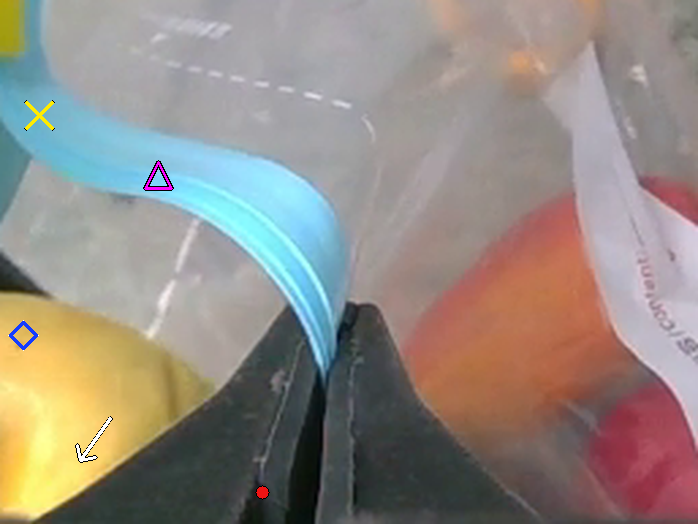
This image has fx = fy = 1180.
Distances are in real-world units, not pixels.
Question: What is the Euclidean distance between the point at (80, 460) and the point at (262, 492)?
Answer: Around 5.1 cm, point to point.

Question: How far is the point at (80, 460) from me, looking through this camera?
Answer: Around 13.2 cm.

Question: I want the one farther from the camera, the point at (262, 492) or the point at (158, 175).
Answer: That would be the point at (158, 175).

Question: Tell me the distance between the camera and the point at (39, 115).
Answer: That's 15.4 cm.

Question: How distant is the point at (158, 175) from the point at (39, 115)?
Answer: Straight line: 2.2 cm.

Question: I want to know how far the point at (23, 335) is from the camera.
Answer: Somewhere near 14.3 cm.

